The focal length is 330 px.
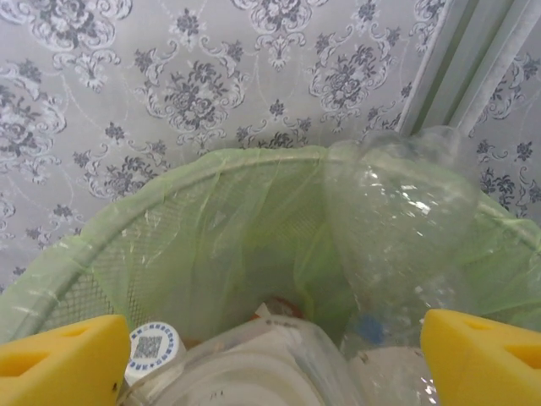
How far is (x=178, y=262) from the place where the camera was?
200 millimetres

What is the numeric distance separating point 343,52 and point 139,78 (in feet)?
0.455

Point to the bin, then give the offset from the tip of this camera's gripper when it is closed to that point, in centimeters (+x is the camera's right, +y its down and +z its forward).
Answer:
[210,159], offset (-3.6, -6.1, 9.8)

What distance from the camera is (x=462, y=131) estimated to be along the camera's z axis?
0.275 meters

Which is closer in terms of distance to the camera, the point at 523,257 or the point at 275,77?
the point at 523,257

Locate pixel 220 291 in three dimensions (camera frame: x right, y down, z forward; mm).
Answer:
(-39, 66, 249)

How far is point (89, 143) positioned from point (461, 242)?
24.5cm

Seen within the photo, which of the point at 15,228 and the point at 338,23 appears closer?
the point at 338,23

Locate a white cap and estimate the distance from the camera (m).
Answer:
(153, 347), 0.164 m

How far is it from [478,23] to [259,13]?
0.150m

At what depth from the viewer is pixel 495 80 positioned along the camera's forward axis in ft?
0.787

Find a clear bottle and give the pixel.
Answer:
(402, 211)

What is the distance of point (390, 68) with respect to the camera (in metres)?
0.254

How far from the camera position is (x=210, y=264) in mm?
223

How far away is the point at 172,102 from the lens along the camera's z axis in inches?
8.62

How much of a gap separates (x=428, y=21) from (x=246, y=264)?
0.724 ft

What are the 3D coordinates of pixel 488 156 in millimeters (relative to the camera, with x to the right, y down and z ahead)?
(174, -38, 263)

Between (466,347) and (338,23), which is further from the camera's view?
(338,23)

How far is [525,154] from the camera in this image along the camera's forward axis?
0.769ft

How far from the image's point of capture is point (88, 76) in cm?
19.1
